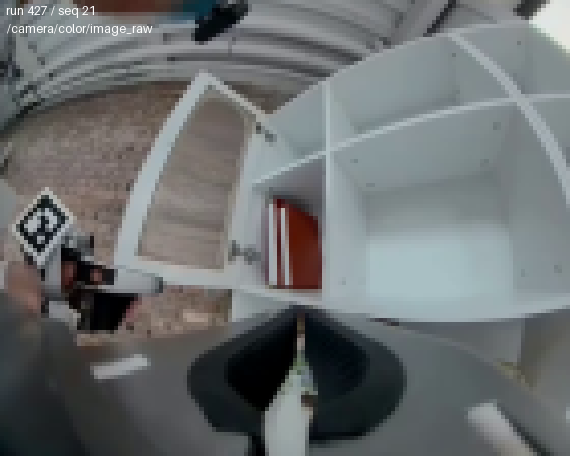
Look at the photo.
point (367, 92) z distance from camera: 431 mm
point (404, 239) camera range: 399 mm
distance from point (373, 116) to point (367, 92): 108 mm
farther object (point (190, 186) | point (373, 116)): point (373, 116)
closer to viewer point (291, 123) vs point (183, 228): point (183, 228)
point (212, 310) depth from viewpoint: 651 mm
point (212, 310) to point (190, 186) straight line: 515 mm
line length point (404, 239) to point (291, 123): 595 mm
